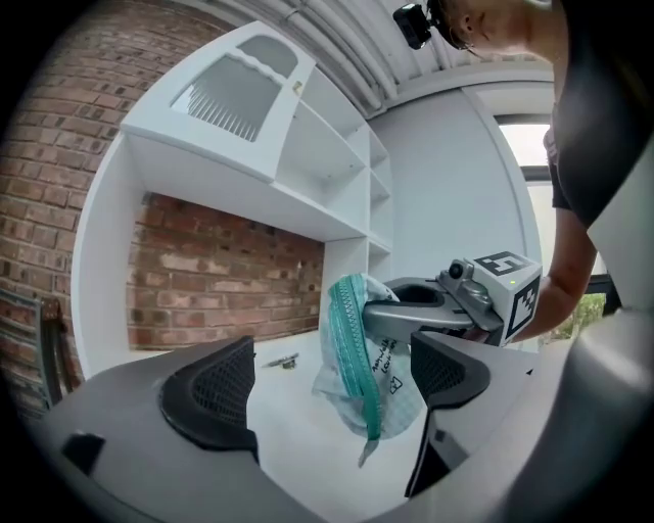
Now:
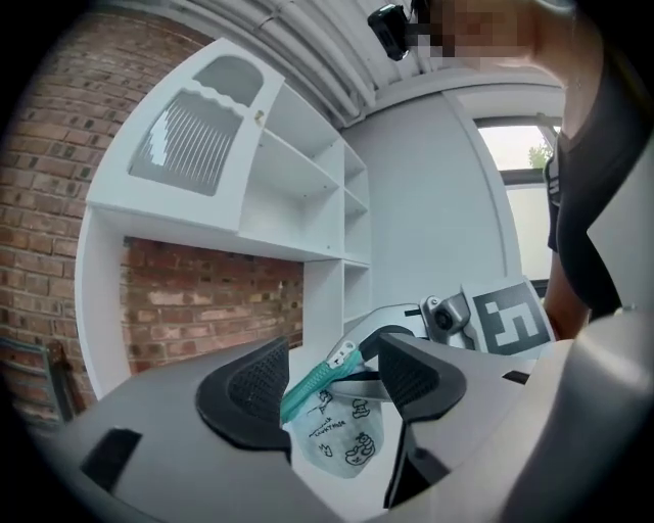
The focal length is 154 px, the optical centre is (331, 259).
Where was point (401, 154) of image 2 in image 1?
[422, 146]
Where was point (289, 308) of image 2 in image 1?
[306, 291]
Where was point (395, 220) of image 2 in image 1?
[417, 208]
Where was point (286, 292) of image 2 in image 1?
[304, 273]
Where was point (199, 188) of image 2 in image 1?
[239, 133]
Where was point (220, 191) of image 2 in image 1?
[259, 141]
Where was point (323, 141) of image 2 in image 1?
[349, 125]
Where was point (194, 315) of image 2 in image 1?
[207, 284]
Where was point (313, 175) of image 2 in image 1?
[341, 152]
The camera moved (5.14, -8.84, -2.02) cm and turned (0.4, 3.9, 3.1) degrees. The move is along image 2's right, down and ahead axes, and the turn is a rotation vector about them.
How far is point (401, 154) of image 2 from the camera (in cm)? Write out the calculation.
Same point in image 1: (422, 146)
Lens distortion: too large to triangulate
Depth ≈ 94.2 cm
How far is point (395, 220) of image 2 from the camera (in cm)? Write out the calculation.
Same point in image 1: (417, 208)
Lens distortion: too large to triangulate
Depth ≈ 91.3 cm
